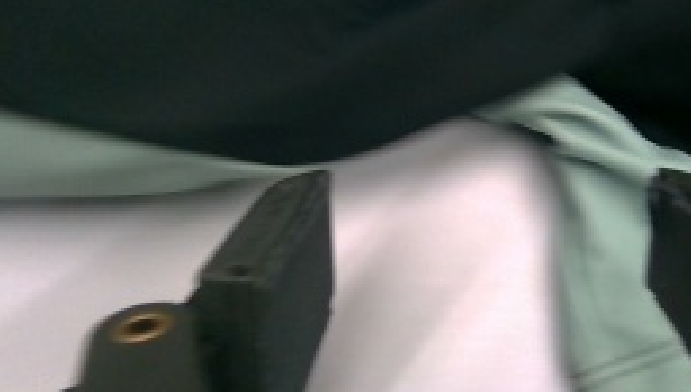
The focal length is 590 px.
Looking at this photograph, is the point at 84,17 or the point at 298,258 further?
the point at 84,17

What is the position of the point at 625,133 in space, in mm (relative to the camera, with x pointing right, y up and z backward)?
(78, 17, -153)

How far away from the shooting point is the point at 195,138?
0.402ft

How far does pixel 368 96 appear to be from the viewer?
14.4cm

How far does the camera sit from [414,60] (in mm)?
153

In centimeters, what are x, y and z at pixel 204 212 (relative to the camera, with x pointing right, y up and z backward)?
(-2.9, -0.3, -13.1)

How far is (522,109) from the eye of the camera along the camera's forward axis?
0.158 m

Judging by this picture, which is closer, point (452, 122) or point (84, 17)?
point (84, 17)

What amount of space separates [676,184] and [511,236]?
60 mm

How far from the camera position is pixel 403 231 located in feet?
0.476

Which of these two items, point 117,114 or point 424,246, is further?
point 424,246

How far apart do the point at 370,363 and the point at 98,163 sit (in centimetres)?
6.8

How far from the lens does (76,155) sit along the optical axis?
115 mm

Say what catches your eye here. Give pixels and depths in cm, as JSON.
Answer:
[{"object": "mint hem", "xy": [609, 301], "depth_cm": 12.7}]

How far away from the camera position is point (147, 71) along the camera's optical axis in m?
0.128

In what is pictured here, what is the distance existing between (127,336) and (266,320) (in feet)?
0.046

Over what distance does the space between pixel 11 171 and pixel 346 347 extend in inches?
2.86

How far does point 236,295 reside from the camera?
2.63 inches
